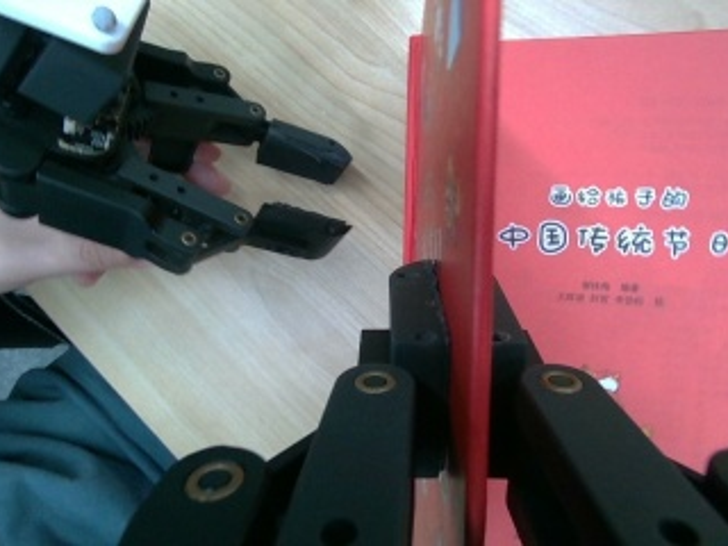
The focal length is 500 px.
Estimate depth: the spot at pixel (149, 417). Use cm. 31.9 centimetres, roughly.
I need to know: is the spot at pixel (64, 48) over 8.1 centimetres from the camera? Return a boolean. true
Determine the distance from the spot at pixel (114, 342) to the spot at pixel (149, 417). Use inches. Estimated: 2.1 inches.
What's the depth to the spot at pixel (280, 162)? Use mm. That's 234 millimetres.
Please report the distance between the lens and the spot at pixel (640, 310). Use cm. The depth is 20.5 centimetres.
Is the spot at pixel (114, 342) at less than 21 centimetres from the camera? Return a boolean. false
